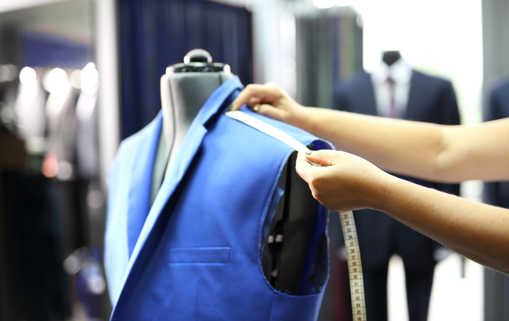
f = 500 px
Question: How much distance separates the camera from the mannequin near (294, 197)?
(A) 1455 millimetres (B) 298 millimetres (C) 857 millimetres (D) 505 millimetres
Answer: C

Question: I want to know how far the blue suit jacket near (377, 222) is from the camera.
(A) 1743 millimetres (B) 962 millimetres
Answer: A

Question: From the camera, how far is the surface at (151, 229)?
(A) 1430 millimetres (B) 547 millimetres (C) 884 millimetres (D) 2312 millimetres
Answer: C

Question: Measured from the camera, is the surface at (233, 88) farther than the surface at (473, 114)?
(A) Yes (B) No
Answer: B

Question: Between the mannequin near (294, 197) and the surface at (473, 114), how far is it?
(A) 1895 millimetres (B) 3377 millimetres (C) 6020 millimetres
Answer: A

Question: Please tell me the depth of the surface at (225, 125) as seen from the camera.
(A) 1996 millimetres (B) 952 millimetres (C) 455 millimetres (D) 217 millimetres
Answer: B

